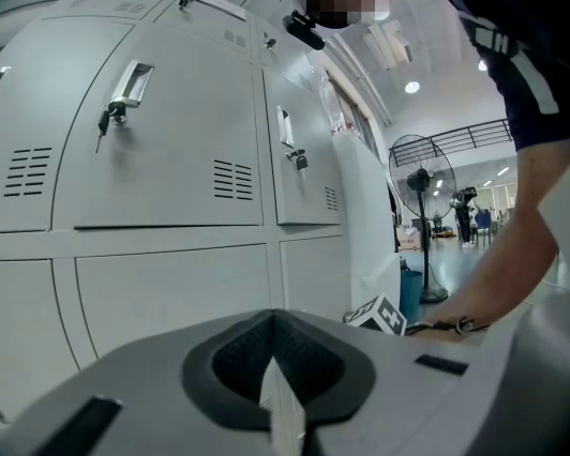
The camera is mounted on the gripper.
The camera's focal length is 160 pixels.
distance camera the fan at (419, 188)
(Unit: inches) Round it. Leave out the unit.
48
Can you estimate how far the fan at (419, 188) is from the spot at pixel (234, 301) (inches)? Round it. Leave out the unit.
66
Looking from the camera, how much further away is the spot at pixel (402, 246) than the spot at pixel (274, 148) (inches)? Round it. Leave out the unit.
124
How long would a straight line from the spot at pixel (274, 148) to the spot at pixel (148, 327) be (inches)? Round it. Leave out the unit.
14
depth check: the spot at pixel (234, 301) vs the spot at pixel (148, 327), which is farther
spot at pixel (234, 301)
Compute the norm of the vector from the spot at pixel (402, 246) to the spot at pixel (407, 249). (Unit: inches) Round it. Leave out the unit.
6
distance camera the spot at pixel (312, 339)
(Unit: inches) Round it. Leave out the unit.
3
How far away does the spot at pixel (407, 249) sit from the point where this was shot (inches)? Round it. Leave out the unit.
133
